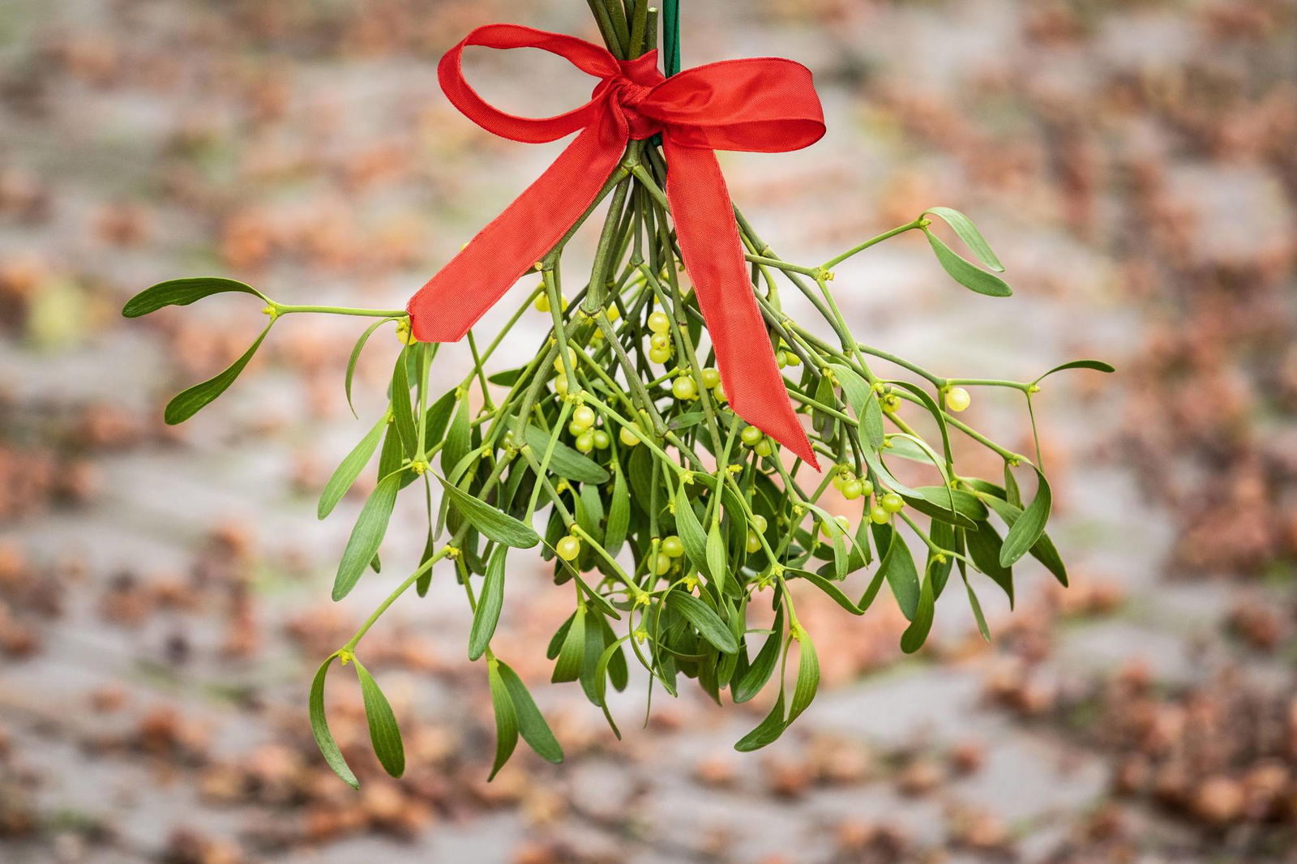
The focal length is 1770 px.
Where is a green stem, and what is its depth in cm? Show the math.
Location: (875, 241)
Endpoints: (821, 266), (926, 220)
Size in pixels = √((926 - 821)² + (266 - 220)²) = 115 px
Actual size ≈ 4.2 cm
Depth = focal length · actual size / size in pixels = 1770 · 4.2 / 115 = 64.6 cm
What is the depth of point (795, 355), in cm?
65.2
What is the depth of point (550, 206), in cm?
62.7
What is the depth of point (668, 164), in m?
0.633
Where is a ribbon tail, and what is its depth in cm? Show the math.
Location: (729, 297)
Endpoints: (669, 136), (817, 468)
Size in pixels = √((817 - 669)² + (468 - 136)²) = 363 px
Actual size ≈ 12.8 cm
Depth = focal length · actual size / size in pixels = 1770 · 12.8 / 363 = 62.4 cm
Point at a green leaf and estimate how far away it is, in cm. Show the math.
Location: (183, 293)
Endpoints: (122, 308), (265, 295)
Size in pixels = √((265 - 122)² + (308 - 295)²) = 144 px
Actual size ≈ 4.9 cm
Depth = focal length · actual size / size in pixels = 1770 · 4.9 / 144 = 60.2 cm
